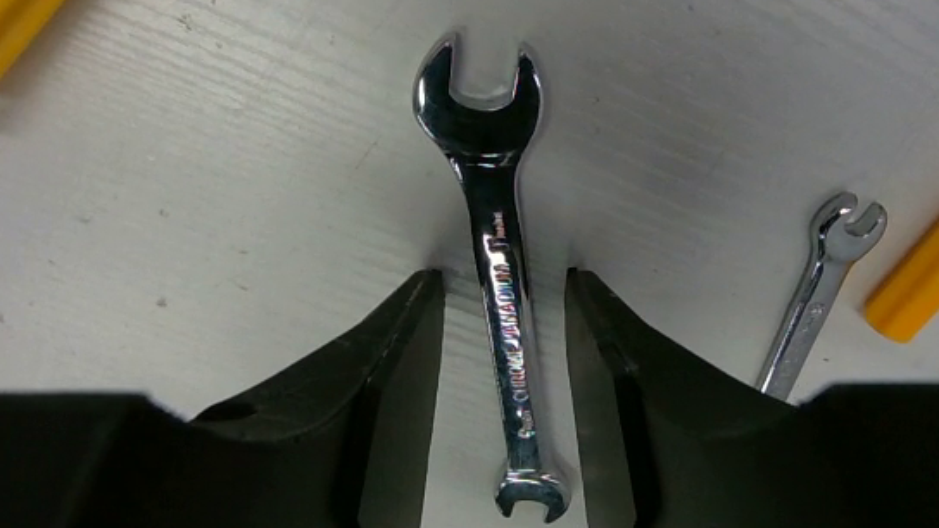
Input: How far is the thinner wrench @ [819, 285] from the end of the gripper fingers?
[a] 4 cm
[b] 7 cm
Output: [b]
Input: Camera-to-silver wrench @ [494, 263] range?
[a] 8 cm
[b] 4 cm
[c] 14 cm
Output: [c]
